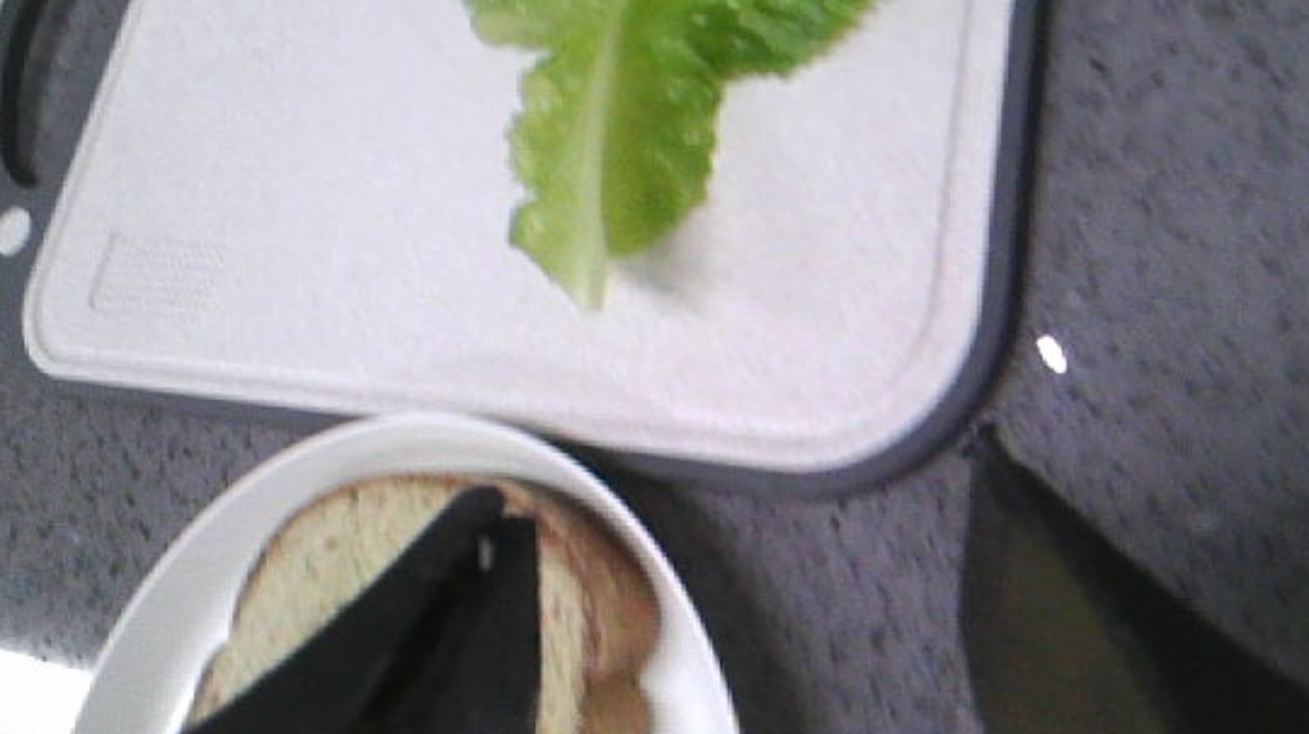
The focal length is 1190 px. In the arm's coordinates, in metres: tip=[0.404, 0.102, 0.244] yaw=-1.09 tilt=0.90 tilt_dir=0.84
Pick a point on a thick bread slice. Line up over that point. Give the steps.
Thick bread slice: pixel (326, 555)
Going straight down, the gripper lands at: (1036, 690)
Offset right in the image ≈ -0.141 m
Offset up in the image ≈ 0.033 m
Image right, in the arm's axes = (cos(yaw), sin(yaw)) = (cos(-1.09), sin(-1.09)) = (0.462, -0.887)
Image up, in the arm's axes = (-sin(yaw), cos(yaw)) = (0.887, 0.462)
Move = offset right × image right + offset up × image up = -0.141 × (0.462, -0.887) + 0.033 × (0.887, 0.462) = (-0.036, 0.140) m
New position = tip + move = (0.404, 0.102) + (-0.036, 0.140) = (0.368, 0.242) m
Distance to move = √((-0.036)² + 0.140²) = 0.145 m
Lined up before the move (within 0.02 m)? 0.145 ≥ 0.02, so no
